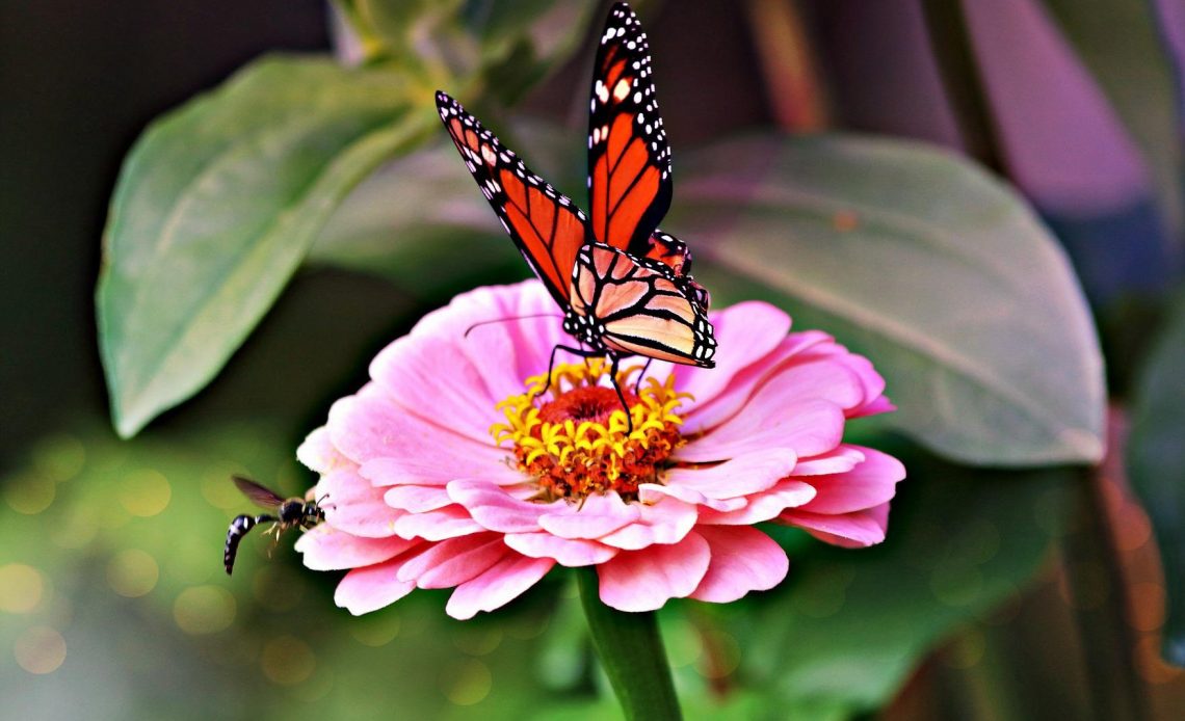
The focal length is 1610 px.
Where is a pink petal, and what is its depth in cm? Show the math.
Location: (397, 431)
Opposite edges: (331, 417), (504, 455)
Size in the image = √((504 − 331)² + (455 − 417)²) = 177 px
Real size ≈ 2.5 cm
Depth = focal length × real size ÷ size in the image = 1610 × 2.5 ÷ 177 = 22.7 cm
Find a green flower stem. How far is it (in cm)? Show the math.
Location: (629, 655)
Opposite edges: (582, 568), (665, 719)
Size in the image = √((665 − 582)² + (719 − 568)²) = 172 px
Real size ≈ 2.3 cm
Depth = focal length × real size ÷ size in the image = 1610 × 2.3 ÷ 172 = 21.5 cm
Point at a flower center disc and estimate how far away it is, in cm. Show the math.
Location: (589, 432)
Opposite edges: (492, 432), (677, 430)
Size in the image = √((677 − 492)² + (432 − 430)²) = 185 px
Real size ≈ 2.7 cm
Depth = focal length × real size ÷ size in the image = 1610 × 2.7 ÷ 185 = 23.5 cm
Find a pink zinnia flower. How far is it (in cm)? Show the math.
Location: (582, 465)
Opposite edges: (303, 460), (895, 460)
Size in the image = 895 − 303 = 592 px
Real size ≈ 8.1 cm
Depth = focal length × real size ÷ size in the image = 1610 × 8.1 ÷ 592 = 22.0 cm
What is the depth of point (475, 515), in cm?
19.5
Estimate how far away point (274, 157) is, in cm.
35.0
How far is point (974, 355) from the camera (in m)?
0.340
